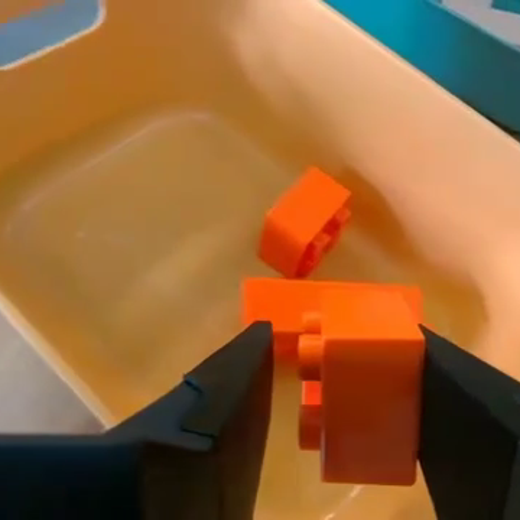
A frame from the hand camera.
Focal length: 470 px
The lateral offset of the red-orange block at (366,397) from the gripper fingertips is 0.2 centimetres right.
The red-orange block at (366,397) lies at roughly 8.6 centimetres from the camera.
